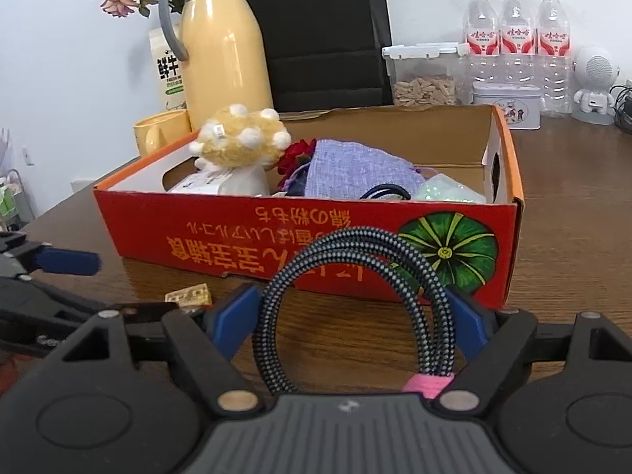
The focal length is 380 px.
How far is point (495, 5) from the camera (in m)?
0.56
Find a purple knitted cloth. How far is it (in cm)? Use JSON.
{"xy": [345, 170], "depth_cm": 30.4}
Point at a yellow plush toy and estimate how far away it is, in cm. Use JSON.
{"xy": [238, 138], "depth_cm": 30.9}
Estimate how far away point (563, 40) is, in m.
0.51
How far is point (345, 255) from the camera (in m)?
0.14
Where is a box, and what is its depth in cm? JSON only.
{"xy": [218, 237], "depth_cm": 24.1}
